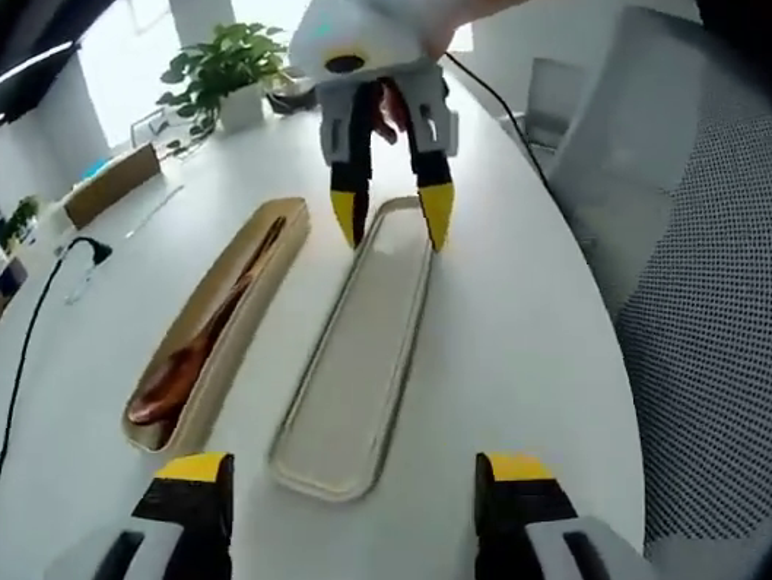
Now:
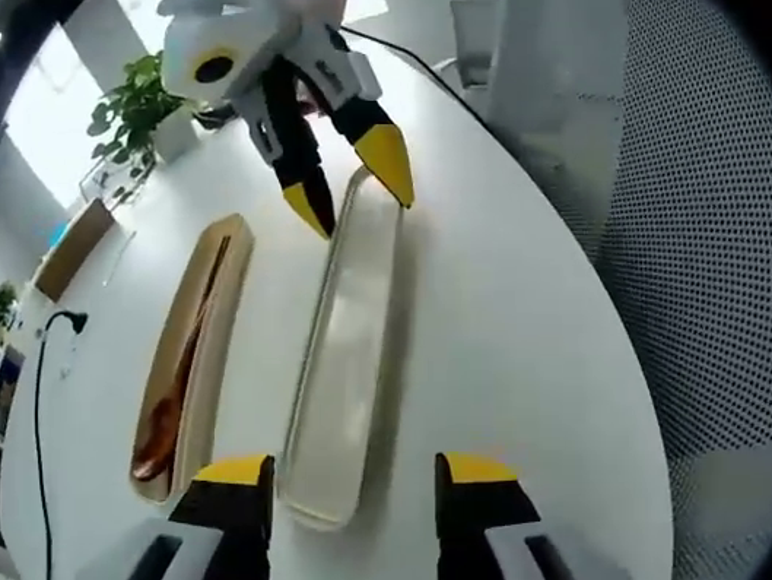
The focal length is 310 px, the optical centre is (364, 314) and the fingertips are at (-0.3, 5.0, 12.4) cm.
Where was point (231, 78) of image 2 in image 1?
[344, 76]
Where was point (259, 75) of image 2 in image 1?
[358, 82]
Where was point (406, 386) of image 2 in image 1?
[408, 397]
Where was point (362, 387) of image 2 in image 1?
[376, 386]
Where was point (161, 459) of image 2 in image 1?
[164, 408]
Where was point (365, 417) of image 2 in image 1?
[386, 412]
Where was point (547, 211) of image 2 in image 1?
[584, 277]
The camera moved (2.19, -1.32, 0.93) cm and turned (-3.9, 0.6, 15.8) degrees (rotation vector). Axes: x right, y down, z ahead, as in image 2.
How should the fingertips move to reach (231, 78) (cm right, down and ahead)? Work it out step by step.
In image 1: (344, 76)
Lens distortion: too large to triangulate
Depth ≈ 13.0 cm
Right of the camera ≈ -7.9 cm
Down from the camera ≈ -14.0 cm
Offset = (right, down, depth) - fingertips = (-7.9, -14.0, 13.0) - (-0.3, 5.0, 12.4) = (-7.6, -19.0, 0.6) cm
If I closed now, would that point be between the fingertips? no
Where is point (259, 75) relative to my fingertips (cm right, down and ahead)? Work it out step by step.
In image 1: (358, 82)
Lens distortion: too large to triangulate
Depth ≈ 14.6 cm
Right of the camera ≈ -6.8 cm
Down from the camera ≈ -15.4 cm
Offset = (right, down, depth) - fingertips = (-6.8, -15.4, 14.6) - (-0.3, 5.0, 12.4) = (-6.5, -20.4, 2.2) cm
If I closed now, would that point be between the fingertips? no
